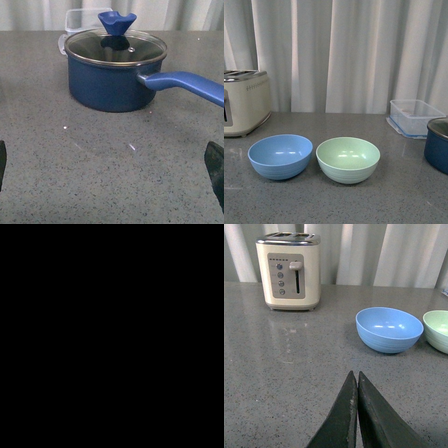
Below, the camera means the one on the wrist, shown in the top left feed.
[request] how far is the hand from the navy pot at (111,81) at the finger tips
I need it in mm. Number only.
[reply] 256
